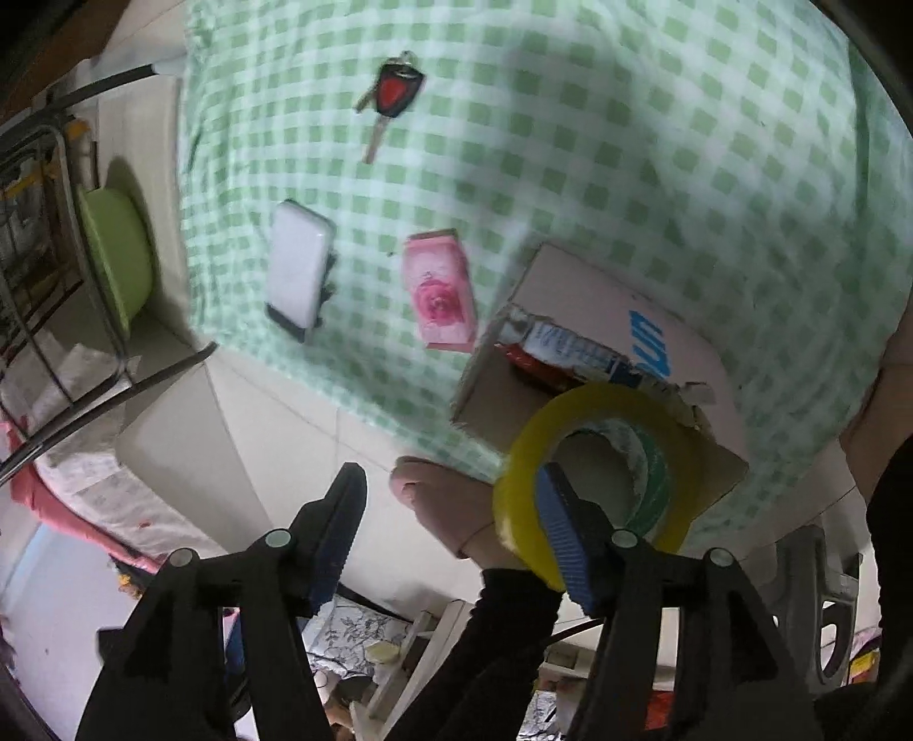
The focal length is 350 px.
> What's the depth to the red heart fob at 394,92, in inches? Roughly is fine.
I'd say 7 in.
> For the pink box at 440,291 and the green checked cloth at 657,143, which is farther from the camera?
The pink box, I'd say.
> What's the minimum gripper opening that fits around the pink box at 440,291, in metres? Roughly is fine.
0.05 m
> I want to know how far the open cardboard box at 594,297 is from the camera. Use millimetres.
About 167 mm.
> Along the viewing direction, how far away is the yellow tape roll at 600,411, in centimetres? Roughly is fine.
16 cm, roughly.
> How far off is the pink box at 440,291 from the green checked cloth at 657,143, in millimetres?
Somewhere around 175 mm.
